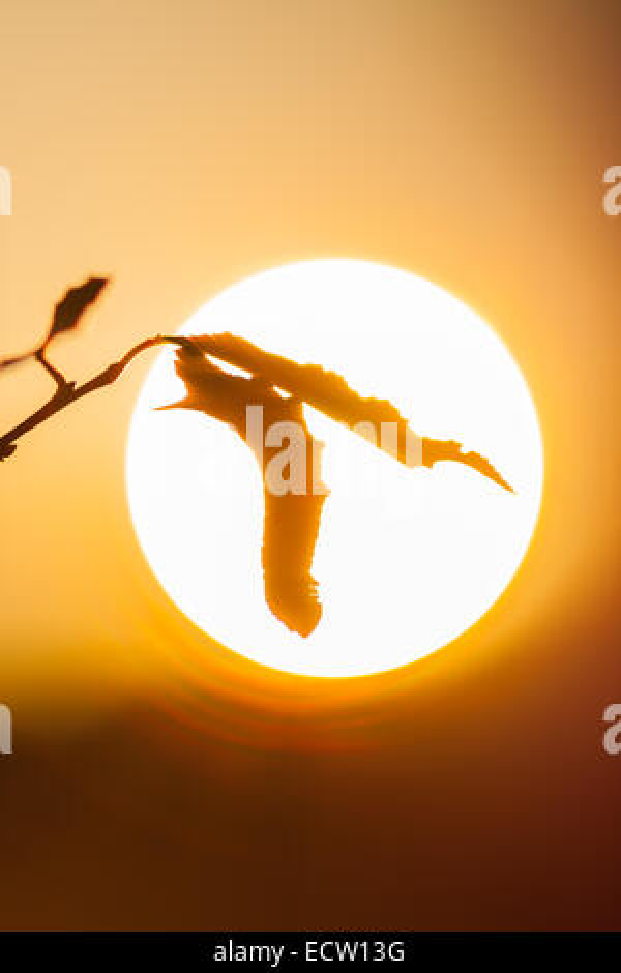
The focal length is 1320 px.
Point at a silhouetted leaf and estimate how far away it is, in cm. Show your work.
Location: (278, 508)
Opposite edges: (195, 346), (317, 622)
Size in pixels = √((317 − 195)² + (622 − 346)²) = 302 px
True size ≈ 5.5 cm
Depth = focal length × true size ÷ size in pixels = 1320 × 5.5 ÷ 302 = 24.0 cm
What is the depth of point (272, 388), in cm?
25.5
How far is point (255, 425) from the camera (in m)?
0.252
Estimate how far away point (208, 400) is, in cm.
25.9
